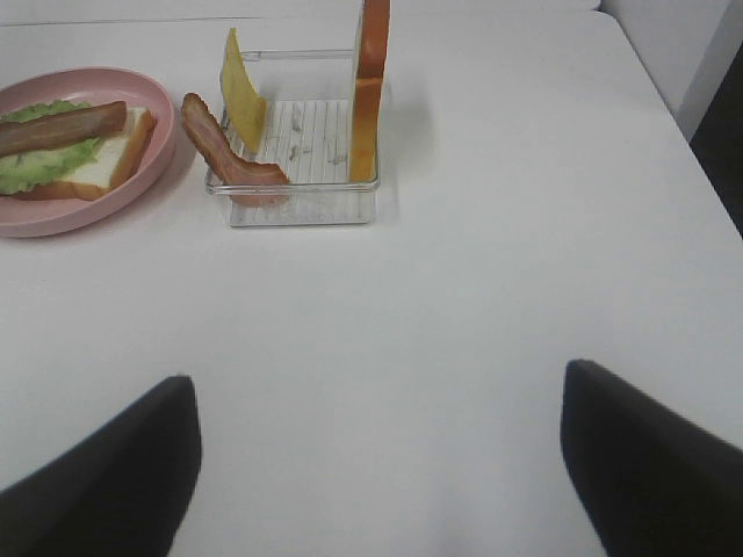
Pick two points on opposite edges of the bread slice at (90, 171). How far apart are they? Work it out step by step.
True size: about 11.2 cm
Endpoints: (55, 199), (155, 123)
Size in the image = sqrt((155 - 55)^2 + (199 - 123)^2) = 126 px
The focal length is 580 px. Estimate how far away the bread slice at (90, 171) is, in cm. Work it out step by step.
Depth = focal length * true size / size in the image = 580 * 11.2 / 126 = 51.6 cm
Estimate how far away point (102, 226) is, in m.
0.48
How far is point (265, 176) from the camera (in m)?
0.47
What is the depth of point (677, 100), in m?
0.57
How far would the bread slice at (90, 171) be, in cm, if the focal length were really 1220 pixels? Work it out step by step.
Depth = focal length * true size / size in the image = 1220 * 11.2 / 126 = 108.4 cm
